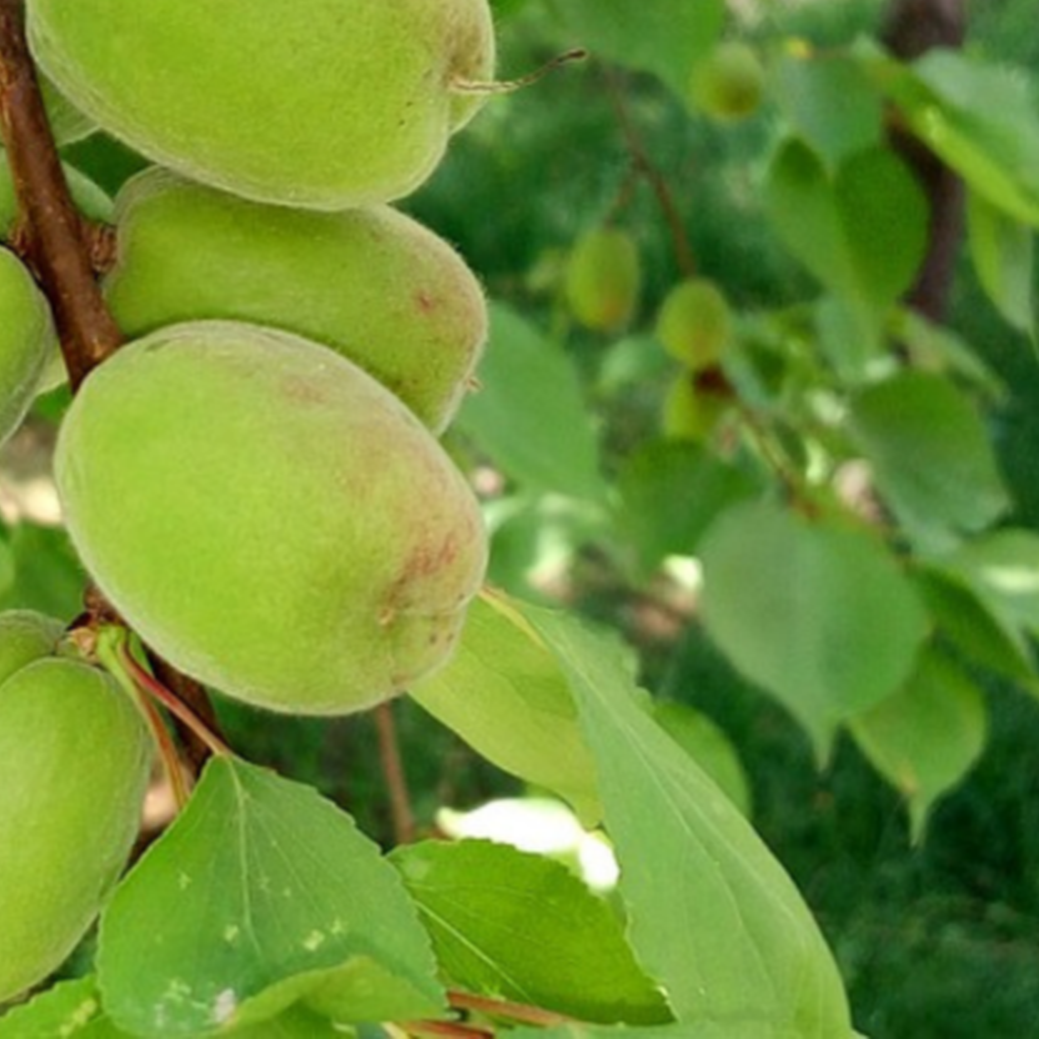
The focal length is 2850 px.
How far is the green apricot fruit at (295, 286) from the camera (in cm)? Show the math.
Opposite edges: (113, 222), (488, 339)
Real span ~ 3.4 cm
Span in pixels = sqrt((488 - 113)**2 + (339 - 222)**2) = 393 px
Depth = focal length * real span / span in pixels = 2850 * 3.4 / 393 = 24.7 cm
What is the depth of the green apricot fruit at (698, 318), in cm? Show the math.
Opposite edges: (694, 278), (694, 370)
Real span ~ 2.2 cm
Span in pixels = 370 - 278 = 92 px
Depth = focal length * real span / span in pixels = 2850 * 2.2 / 92 = 68.2 cm
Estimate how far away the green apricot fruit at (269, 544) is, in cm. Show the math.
Opposite edges: (65, 520), (484, 520)
Real span ~ 3.2 cm
Span in pixels = 484 - 65 = 419 px
Depth = focal length * real span / span in pixels = 2850 * 3.2 / 419 = 21.8 cm
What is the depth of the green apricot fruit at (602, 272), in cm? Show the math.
Opposite edges: (601, 226), (601, 330)
Real span ~ 2.8 cm
Span in pixels = 330 - 226 = 104 px
Depth = focal length * real span / span in pixels = 2850 * 2.8 / 104 = 76.7 cm
